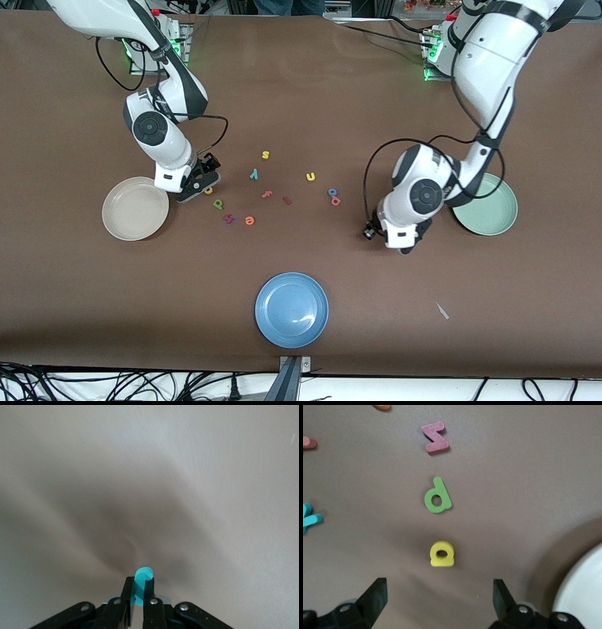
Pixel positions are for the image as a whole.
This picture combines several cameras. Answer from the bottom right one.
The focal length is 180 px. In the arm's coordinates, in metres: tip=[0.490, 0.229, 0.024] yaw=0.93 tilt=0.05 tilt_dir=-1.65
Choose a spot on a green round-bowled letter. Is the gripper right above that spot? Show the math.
Green round-bowled letter: pixel (438, 496)
Going straight down, the gripper lands at: (444, 568)
Offset right in the image ~ -0.004 m
Offset up in the image ~ 0.078 m
Image right, in the arm's axes = (cos(yaw), sin(yaw)) = (cos(0.93), sin(0.93)) = (0.598, 0.802)
Image up, in the arm's axes = (-sin(yaw), cos(yaw)) = (-0.802, 0.598)
Move = offset right * image right + offset up * image up = -0.004 * (0.598, 0.802) + 0.078 * (-0.802, 0.598) = (-0.065, 0.043) m
Goal = tip + move = (0.490, 0.229) + (-0.065, 0.043) = (0.425, 0.272) m
Distance to move = sqrt((-0.065)**2 + 0.043**2) = 0.078 m
Lined up (within 0.02 m)? 0.078 >= 0.02, so no
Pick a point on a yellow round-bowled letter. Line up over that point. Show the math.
Yellow round-bowled letter: pixel (442, 554)
Going straight down, the gripper lands at: (444, 568)
Offset right in the image ~ -0.002 m
Offset up in the image ~ 0.016 m
Image right, in the arm's axes = (cos(yaw), sin(yaw)) = (cos(0.93), sin(0.93)) = (0.598, 0.802)
Image up, in the arm's axes = (-sin(yaw), cos(yaw)) = (-0.802, 0.598)
Move = offset right * image right + offset up * image up = -0.002 * (0.598, 0.802) + 0.016 * (-0.802, 0.598) = (-0.014, 0.008) m
Goal = tip + move = (0.490, 0.229) + (-0.014, 0.008) = (0.476, 0.237) m
Distance to move = sqrt((-0.014)**2 + 0.008**2) = 0.016 m
Already lined up (within 0.02 m)? 0.016 < 0.02, so yes
